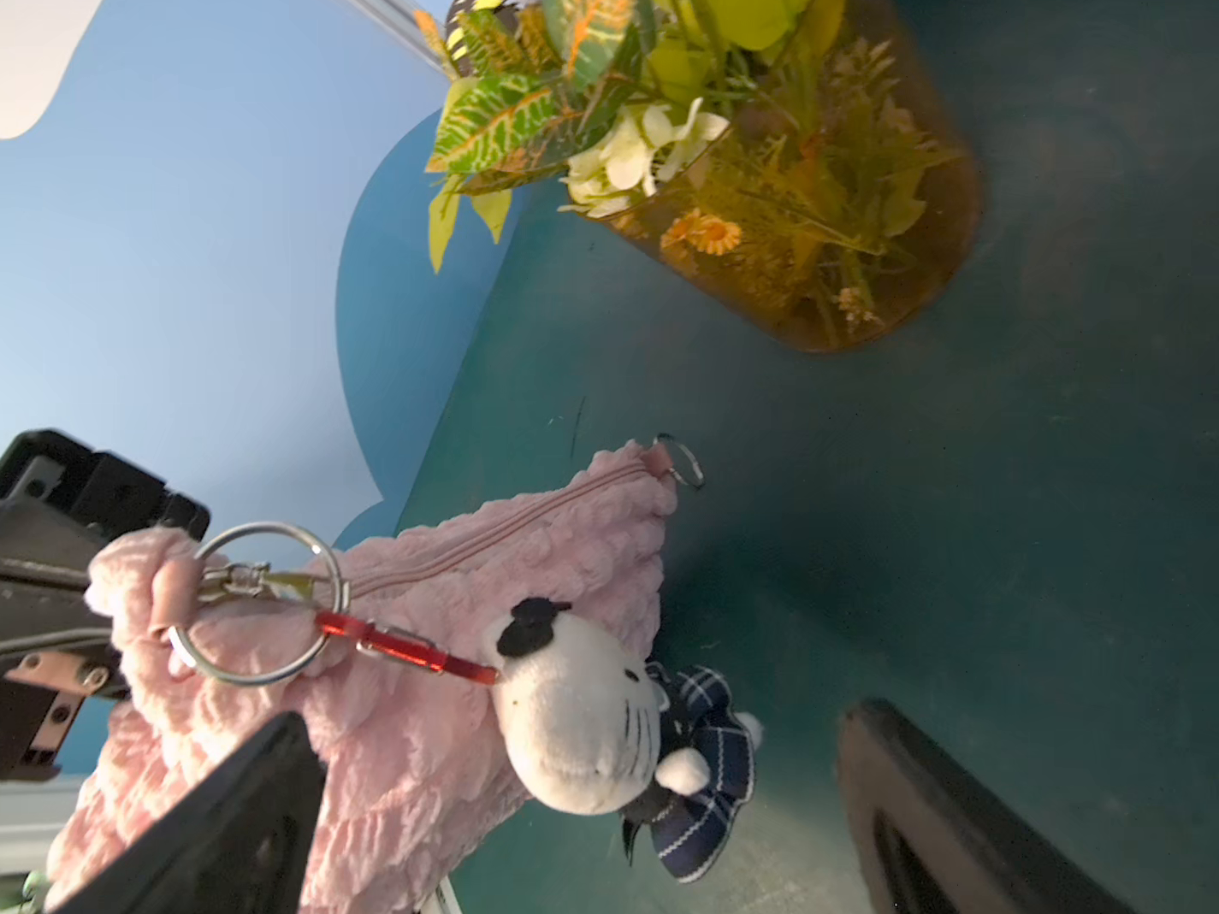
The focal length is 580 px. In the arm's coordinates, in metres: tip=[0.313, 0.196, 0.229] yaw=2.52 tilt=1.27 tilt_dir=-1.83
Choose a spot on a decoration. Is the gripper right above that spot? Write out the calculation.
Decoration: at (583, 728)
Spot straight below the gripper: (1026, 819)
Error right in the picture ≈ -0.054 m
Error up in the picture ≈ 0.015 m
Picture right, in the arm's axes = (cos(yaw), sin(yaw)) = (cos(2.52), sin(2.52)) = (-0.813, 0.582)
Picture up, in the arm's axes = (-sin(yaw), cos(yaw)) = (-0.582, -0.813)
Move = error right × picture right + error up × picture up = -0.054 × (-0.813, 0.582) + 0.015 × (-0.582, -0.813) = (0.035, -0.044) m
New position = tip + move = (0.313, 0.196) + (0.035, -0.044) = (0.348, 0.152) m
Distance to move = √(0.035² + (-0.044)²) = 0.056 m
Lined up (within 0.02 m)? 0.056 ≥ 0.02, so no
